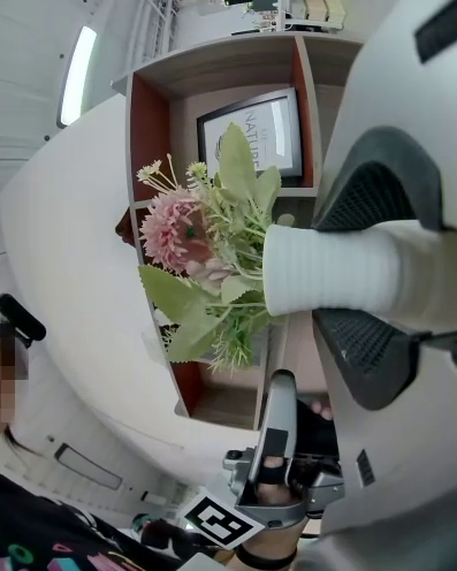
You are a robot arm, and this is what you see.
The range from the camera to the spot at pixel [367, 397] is 4.5cm.
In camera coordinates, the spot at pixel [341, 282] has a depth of 9.6cm.
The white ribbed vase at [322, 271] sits 9.6cm from the camera.
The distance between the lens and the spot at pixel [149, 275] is 9.6cm.
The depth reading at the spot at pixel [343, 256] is 9.5cm.
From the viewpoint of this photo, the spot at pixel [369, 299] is 9.2cm away.
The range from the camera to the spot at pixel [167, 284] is 9.8cm.
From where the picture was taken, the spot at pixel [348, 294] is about 9.7cm away.
